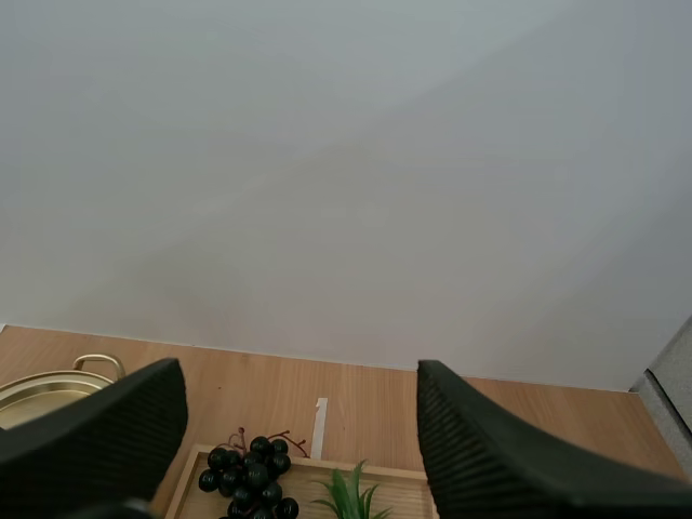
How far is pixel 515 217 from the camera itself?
42.1 cm

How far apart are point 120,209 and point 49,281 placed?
16.9cm

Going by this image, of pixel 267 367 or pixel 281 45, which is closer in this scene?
pixel 281 45

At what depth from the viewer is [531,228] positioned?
427 millimetres

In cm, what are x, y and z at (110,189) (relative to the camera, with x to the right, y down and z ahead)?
(-24.4, -7.6, 42.6)

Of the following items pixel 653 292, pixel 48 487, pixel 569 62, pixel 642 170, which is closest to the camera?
pixel 48 487

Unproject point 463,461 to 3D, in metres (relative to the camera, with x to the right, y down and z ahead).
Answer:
(0.022, 0.038, 0.081)

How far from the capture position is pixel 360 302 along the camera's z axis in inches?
19.79

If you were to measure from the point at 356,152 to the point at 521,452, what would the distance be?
1.141ft

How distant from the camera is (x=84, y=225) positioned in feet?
1.498

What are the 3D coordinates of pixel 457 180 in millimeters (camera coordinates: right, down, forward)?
(104, -80, 399)

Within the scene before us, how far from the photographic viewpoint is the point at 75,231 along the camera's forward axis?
0.463 meters

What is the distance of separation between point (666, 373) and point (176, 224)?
621 mm

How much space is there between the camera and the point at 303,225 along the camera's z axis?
0.440 m

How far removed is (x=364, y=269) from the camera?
1.548 feet

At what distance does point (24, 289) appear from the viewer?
0.525 meters

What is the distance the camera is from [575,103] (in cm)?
35.0

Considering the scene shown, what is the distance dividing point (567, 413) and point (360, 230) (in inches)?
14.48

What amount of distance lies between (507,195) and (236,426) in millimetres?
392

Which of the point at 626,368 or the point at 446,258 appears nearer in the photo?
the point at 446,258

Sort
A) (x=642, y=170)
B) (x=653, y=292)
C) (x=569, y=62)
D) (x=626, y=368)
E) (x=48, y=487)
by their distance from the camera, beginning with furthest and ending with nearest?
(x=626, y=368)
(x=653, y=292)
(x=642, y=170)
(x=569, y=62)
(x=48, y=487)

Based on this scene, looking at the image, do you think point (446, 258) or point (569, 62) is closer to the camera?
point (569, 62)

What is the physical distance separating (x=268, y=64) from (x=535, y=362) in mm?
478
